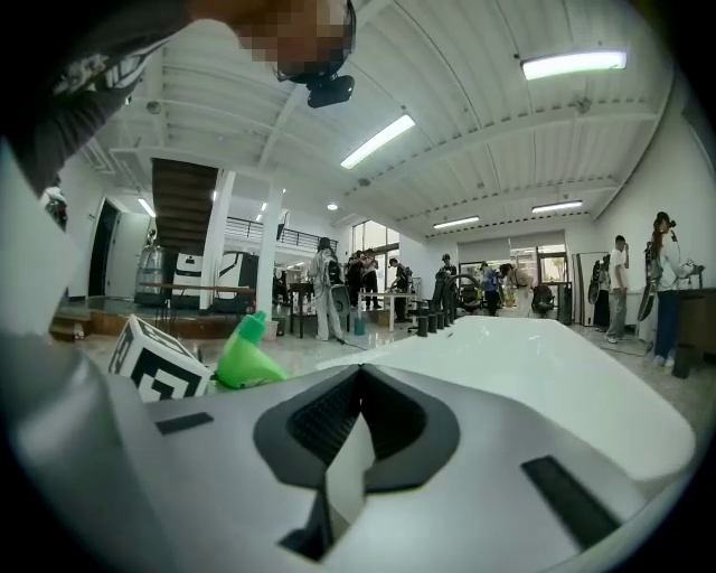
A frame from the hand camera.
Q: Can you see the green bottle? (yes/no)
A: yes
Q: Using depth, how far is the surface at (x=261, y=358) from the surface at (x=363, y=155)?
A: That's roughly 265cm.
